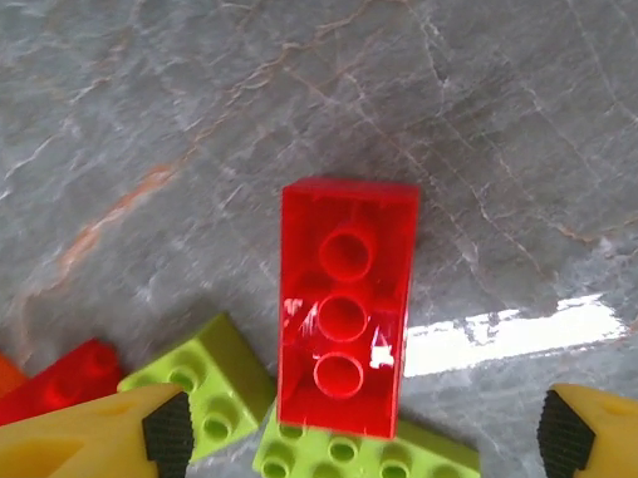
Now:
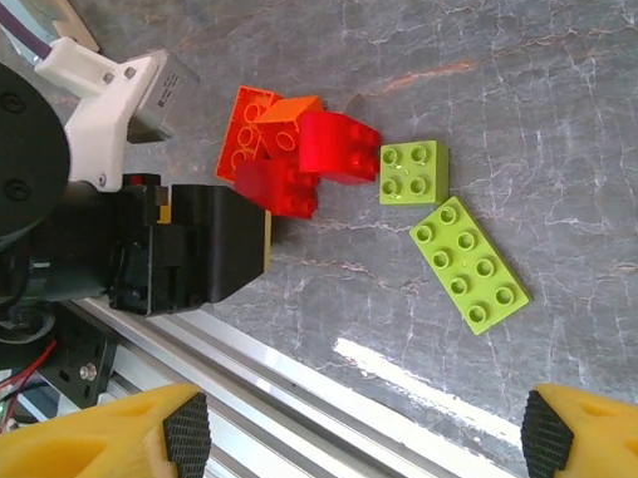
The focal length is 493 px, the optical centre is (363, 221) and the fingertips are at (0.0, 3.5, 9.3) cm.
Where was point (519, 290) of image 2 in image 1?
[458, 469]
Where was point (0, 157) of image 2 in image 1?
out of view
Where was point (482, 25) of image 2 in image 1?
[144, 98]
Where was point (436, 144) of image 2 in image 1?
[201, 343]
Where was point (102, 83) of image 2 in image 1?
out of view
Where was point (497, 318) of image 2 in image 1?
out of view
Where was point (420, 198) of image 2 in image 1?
[231, 438]
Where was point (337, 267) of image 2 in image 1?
out of view
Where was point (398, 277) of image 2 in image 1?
out of view
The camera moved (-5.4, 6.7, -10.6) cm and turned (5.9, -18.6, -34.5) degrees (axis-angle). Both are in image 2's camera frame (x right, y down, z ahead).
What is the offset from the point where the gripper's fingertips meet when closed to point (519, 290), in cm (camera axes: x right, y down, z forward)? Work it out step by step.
Match in image 1: (458, 469)
Lens distortion: small
With the camera's turn undone = (458, 469) rotated by (-5.9, 18.6, 34.5) degrees = (437, 616)
Shift in y = 616 − 290 = 326 px
Pixels from centre = 616 − 221 = 395 px
Depth = (focal length × move down − pixels from centre × move ahead) ÷ shift = (493 × 6.7 − 395 × (-10.6)) ÷ 326 = (3303.1 − (-4187)) ÷ 326 = 7490.1 ÷ 326 = 23.0 cm
Right of the camera = (x − centre x) × depth ÷ focal length = (519 − 363) × 23.0 ÷ 493 = 7.3 cm
Down from the camera = (y − centre y) × depth ÷ focal length = (290 − 221) × 23.0 ÷ 493 = 3.2 cm
From the fingertips = (right, down, depth) − fingertips = (7.3, 3.2, 23.0) − (0.0, 3.5, 9.3) = (7.3, -0.3, 13.7) cm
Between the fingers? no
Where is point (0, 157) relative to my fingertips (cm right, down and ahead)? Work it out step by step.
Match in image 1: out of view, so can't triangulate
Depth by eye ≈ 13.1 cm
Right of the camera ≈ -9.8 cm
Down from the camera ≈ -1.7 cm
From the fingertips = (right, down, depth) − fingertips = (-9.8, -1.7, 13.1) − (0.0, 3.5, 9.3) = (-9.8, -5.2, 3.8) cm
Between the fingers? no
